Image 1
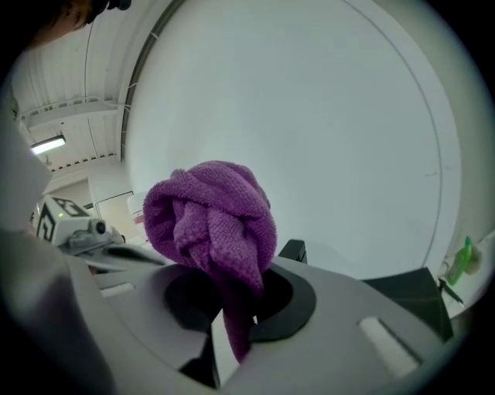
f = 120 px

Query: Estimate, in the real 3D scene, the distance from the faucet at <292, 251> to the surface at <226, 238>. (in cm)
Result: 24.0 cm.
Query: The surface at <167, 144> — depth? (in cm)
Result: 55.0 cm.
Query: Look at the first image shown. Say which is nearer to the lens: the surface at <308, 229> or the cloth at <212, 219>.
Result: The cloth at <212, 219>.
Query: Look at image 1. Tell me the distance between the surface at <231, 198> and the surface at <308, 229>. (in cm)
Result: 28.1 cm.
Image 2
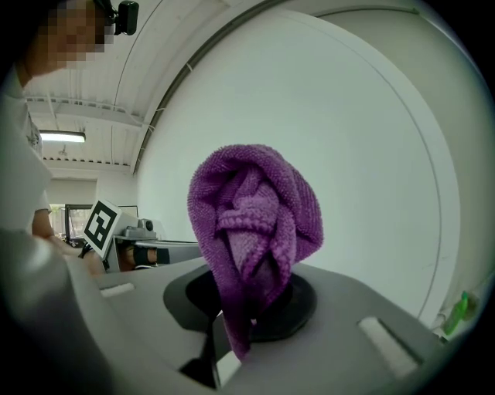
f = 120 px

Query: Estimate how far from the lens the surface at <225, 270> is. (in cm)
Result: 6.2 cm.
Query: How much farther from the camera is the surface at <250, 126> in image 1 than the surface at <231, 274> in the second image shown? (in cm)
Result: 22.3 cm.
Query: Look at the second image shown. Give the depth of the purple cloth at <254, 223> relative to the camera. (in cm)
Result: 5.7 cm.
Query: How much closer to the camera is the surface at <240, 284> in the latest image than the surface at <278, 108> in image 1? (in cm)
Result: 17.1 cm.
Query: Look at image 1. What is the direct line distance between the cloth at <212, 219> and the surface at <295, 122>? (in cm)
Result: 27.2 cm.
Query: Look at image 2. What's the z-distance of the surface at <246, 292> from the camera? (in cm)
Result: 6.2 cm.
